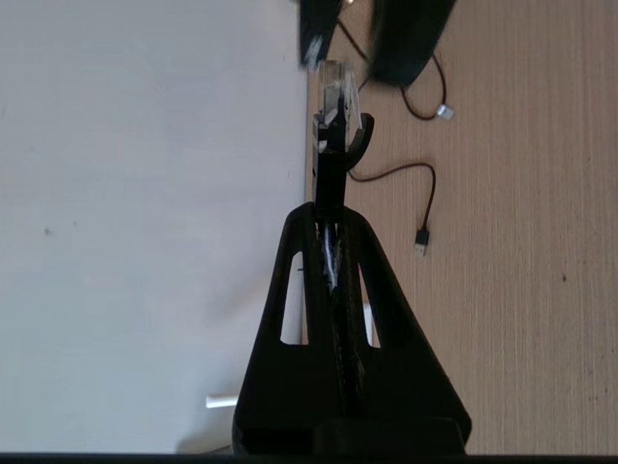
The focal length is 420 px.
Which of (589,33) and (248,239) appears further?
(248,239)

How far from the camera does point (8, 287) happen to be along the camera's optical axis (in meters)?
0.363

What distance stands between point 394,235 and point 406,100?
0.166 metres

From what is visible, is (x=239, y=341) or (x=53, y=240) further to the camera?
(x=239, y=341)

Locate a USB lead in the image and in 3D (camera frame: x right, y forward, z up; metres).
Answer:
(421, 242), at (0.129, 0.493, -0.012)

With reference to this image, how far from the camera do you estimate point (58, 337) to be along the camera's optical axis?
1.269 ft

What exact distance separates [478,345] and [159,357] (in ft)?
1.116

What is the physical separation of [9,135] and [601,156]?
20.89 inches

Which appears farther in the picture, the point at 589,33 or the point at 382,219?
the point at 382,219

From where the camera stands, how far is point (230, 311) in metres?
0.521

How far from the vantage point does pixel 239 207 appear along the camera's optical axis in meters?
0.541

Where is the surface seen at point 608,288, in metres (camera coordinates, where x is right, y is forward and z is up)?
(0.254, 0.368, -0.048)

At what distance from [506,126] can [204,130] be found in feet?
1.109

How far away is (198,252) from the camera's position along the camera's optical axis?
0.495 metres

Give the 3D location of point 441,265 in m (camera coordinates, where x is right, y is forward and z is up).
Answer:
(0.148, 0.477, -0.038)

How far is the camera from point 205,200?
505mm

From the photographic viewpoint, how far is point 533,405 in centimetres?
40.0

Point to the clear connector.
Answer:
(337, 83)

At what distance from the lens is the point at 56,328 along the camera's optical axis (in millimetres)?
387

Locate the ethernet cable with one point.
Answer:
[331, 167]
